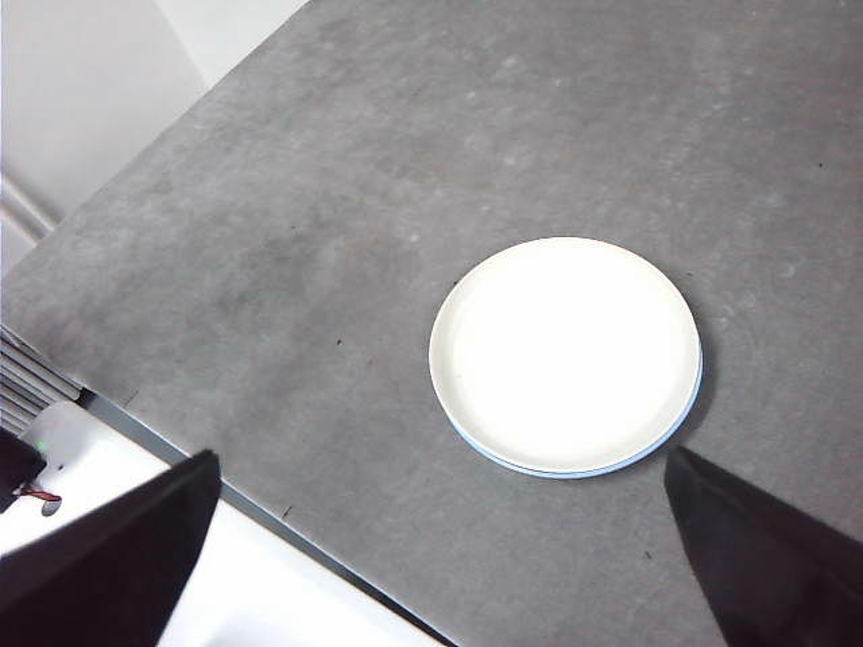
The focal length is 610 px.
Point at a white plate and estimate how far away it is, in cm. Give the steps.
Location: (564, 349)
Opposite edges: (437, 394), (693, 321)
Size in pixels = sqrt((693 - 437)^2 + (394 - 321)^2) = 266 px
Physical size ≈ 20.2 cm
Distance = focal length * physical size / size in pixels = 610 * 20.2 / 266 = 46.3 cm
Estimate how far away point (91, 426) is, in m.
0.570
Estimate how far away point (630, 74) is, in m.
0.672
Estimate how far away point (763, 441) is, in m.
0.421
